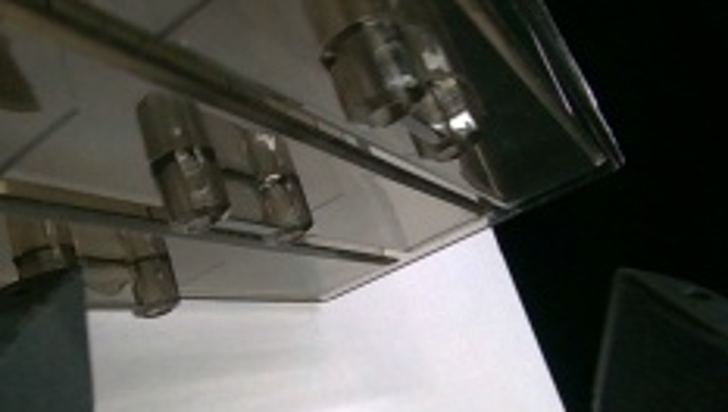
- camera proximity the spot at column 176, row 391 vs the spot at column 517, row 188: The spot at column 176, row 391
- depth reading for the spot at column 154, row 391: 15.4 centimeters
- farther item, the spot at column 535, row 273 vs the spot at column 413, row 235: The spot at column 535, row 273
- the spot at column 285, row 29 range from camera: 8.4 centimeters
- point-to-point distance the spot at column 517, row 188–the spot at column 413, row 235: 3.1 centimeters
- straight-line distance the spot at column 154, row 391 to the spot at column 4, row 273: 6.3 centimeters
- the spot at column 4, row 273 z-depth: 10.0 centimeters
